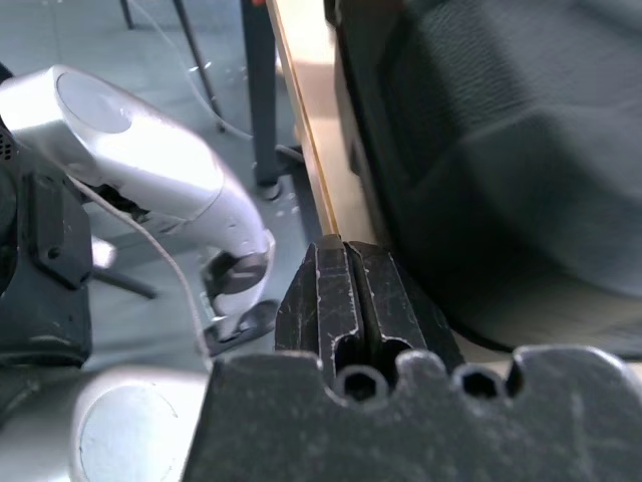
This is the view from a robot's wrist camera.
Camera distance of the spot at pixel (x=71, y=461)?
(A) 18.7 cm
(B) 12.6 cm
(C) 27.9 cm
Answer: A
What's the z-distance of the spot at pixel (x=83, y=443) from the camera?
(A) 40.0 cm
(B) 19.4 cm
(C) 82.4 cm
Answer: B
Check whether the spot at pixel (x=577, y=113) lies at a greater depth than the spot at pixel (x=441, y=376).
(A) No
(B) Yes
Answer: B
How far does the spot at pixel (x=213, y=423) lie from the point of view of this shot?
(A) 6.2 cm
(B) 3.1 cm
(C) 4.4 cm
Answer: C
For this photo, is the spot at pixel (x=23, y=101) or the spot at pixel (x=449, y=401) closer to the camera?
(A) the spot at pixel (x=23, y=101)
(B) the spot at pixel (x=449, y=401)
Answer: B
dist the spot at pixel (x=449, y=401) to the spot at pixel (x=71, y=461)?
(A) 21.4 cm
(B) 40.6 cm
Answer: A
